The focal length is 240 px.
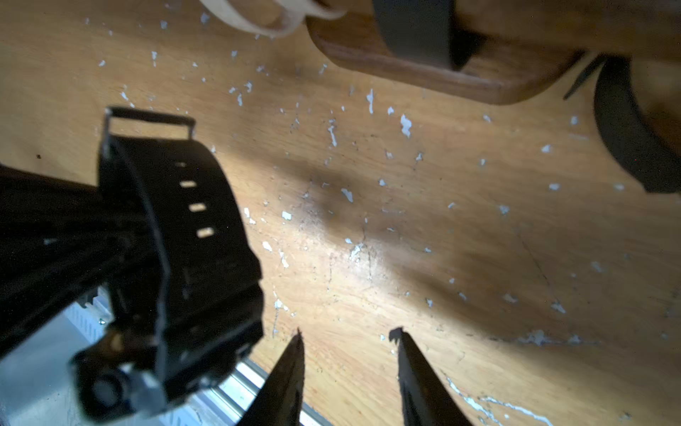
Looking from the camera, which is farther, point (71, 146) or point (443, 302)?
point (71, 146)

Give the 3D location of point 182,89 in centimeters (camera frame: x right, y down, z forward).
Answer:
(-13.4, -9.3, 19.7)

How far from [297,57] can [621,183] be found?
0.172 metres

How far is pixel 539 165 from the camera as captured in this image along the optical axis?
4.20 inches

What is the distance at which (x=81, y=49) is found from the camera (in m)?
0.254

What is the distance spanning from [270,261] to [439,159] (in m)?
0.131

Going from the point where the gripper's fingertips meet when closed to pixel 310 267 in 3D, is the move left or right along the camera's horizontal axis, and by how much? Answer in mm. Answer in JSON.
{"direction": "left", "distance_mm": 24}

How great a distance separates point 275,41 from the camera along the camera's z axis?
156mm

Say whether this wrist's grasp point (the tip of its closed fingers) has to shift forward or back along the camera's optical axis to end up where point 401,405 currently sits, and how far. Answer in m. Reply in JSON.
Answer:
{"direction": "back", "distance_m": 0.033}

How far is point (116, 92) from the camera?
0.774 ft

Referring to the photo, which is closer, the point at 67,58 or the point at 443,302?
the point at 443,302

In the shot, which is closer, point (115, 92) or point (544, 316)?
point (544, 316)

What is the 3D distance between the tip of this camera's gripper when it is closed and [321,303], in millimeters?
69

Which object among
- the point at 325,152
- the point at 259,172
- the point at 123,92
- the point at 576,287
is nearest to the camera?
the point at 576,287

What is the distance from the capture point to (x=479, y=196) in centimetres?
11.7

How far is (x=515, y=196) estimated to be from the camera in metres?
0.111

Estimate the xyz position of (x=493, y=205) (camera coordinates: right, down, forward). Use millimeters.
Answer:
(72, -3, 115)

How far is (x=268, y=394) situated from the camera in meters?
0.065

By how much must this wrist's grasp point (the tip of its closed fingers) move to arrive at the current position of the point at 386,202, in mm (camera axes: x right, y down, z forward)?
(23, -55, 41)

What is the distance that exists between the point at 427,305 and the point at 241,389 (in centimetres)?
17.6

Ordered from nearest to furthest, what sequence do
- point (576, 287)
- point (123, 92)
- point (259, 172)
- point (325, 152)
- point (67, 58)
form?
1. point (576, 287)
2. point (325, 152)
3. point (259, 172)
4. point (123, 92)
5. point (67, 58)

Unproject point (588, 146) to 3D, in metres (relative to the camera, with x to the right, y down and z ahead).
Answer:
(0.102, -0.025, 0.099)

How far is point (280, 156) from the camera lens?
0.535 feet

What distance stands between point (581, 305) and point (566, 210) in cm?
4.0

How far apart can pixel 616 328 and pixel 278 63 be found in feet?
0.714

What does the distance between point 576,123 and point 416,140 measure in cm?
6.5

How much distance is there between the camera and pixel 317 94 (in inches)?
5.79
